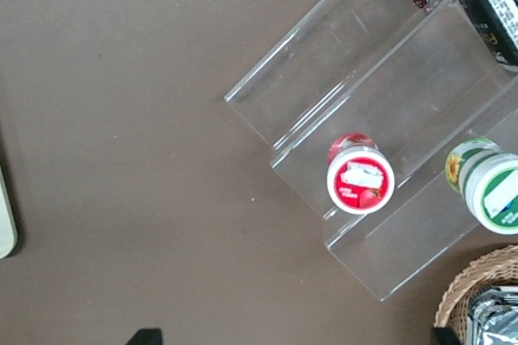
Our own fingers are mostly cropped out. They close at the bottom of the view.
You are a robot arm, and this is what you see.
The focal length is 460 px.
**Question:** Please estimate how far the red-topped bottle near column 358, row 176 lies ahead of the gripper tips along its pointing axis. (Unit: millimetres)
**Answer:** ~220 mm.

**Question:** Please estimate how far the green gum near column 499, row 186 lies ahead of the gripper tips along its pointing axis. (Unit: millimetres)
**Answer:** ~159 mm.

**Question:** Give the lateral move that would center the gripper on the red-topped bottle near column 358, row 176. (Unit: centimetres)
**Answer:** Right: 3.3 cm.

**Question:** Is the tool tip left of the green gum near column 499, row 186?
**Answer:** Yes.

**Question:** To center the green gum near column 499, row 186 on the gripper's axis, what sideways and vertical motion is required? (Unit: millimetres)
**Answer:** Right: 126 mm, up: 25 mm.

